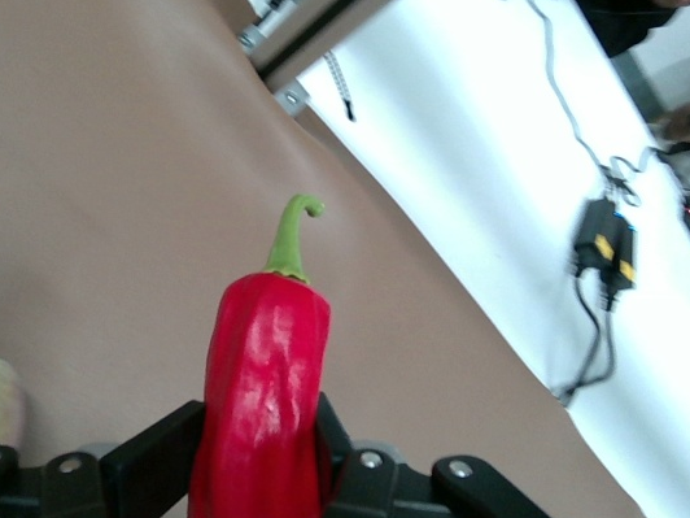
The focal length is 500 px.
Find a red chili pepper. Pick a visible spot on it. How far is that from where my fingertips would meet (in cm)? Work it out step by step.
Where the fingertips would meet: pixel (256, 437), depth ≈ 16.4 cm
Red chili pepper: pixel (253, 488), depth ≈ 12.4 cm
Ahead = object depth - fingertip depth = 12.4 - 16.4 = -4.0 cm
Right of the fingertips ≈ 0.2 cm
Down from the fingertips ≈ -0.2 cm
Straight-line distance = √(ahead² + right² + down²) = √((-4.0)² + 0.2² + (-0.2)²) = 4.0 cm
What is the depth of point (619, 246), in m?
0.693
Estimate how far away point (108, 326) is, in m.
0.301
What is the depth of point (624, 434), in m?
0.637
